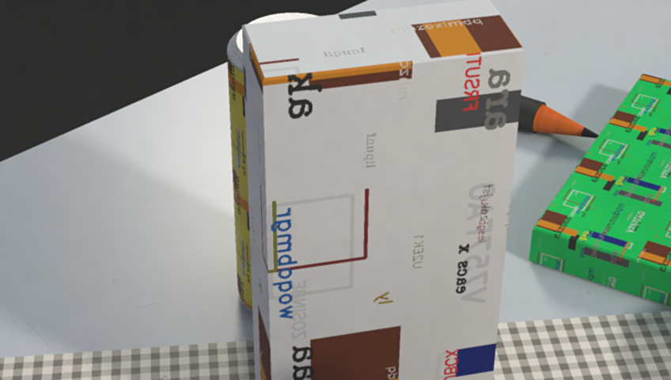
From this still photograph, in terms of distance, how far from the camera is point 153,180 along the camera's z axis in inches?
27.99

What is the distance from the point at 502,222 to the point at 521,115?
23.6 cm

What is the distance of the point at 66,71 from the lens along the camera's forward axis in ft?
6.609

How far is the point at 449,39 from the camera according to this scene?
47.5 centimetres

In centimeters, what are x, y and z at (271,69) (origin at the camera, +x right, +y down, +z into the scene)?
(-2.1, -4.0, 45.8)

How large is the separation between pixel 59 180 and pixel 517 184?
0.775 feet

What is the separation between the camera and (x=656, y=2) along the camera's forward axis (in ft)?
2.865

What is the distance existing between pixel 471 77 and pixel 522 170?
255 millimetres

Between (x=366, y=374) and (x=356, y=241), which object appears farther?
(x=366, y=374)

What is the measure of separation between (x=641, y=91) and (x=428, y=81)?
1.008 ft

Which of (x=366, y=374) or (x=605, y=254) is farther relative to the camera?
(x=605, y=254)

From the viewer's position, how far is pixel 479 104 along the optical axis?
0.479 m

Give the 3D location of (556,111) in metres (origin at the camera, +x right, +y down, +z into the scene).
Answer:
(0.123, -0.044, 0.768)

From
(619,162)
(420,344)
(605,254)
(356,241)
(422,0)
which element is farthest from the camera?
(422,0)

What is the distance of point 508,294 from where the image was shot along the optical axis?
2.092 ft

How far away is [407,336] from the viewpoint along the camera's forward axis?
0.535m

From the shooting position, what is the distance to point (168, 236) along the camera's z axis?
0.672 m

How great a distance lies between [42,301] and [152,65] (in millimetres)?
1425

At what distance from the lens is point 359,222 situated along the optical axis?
1.630 feet

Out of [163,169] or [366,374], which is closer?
[366,374]

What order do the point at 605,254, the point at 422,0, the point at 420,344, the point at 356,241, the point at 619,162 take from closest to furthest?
the point at 356,241
the point at 420,344
the point at 605,254
the point at 619,162
the point at 422,0

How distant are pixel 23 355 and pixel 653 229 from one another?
293 millimetres

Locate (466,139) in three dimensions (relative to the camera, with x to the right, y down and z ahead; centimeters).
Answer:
(4.6, -1.8, 48.7)
